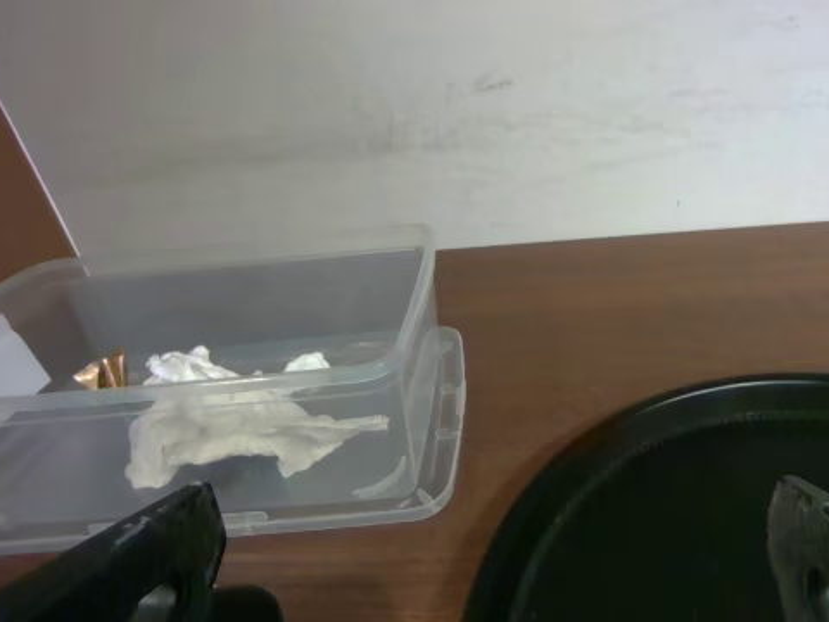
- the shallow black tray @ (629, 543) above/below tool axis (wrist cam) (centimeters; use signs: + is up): -15.2
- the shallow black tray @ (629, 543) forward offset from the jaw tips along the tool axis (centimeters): 12.7
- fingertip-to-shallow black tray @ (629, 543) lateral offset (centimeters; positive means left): -6.4
